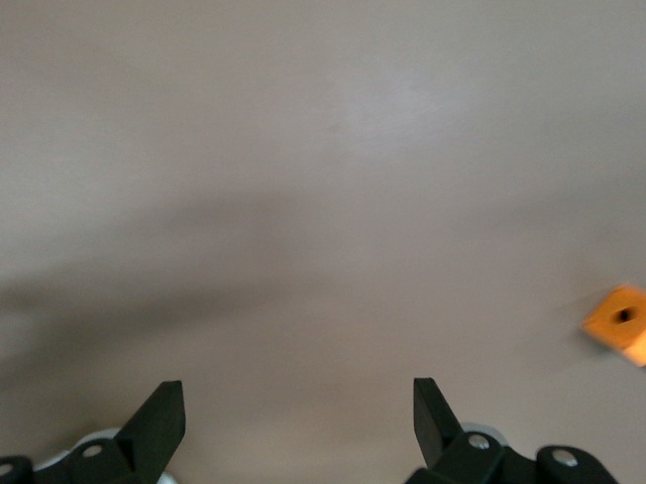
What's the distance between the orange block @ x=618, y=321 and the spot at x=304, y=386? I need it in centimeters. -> 39.9
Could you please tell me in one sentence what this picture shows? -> A robot gripper's two black fingers are over a plain, greyish-beige surface, with an orange block that has a dark hole in it at the right edge.
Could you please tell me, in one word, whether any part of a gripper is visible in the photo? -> Yes
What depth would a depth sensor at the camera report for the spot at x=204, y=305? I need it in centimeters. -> 47.0
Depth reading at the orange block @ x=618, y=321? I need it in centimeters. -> 47.5
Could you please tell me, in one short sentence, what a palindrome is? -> A palindrome is a word or phrase that reads the same forwards and backwards.
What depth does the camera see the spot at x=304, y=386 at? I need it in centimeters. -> 50.4
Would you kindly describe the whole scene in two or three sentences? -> The view looks onto a smooth, mostly bare greyish-beige surface with soft shadows and a faint sheen. Two black gripper fingers with metal fasteners come in from the bottom edge. At the right edge there is a blurry orange block with a dark round hole, partly cut off by the frame.
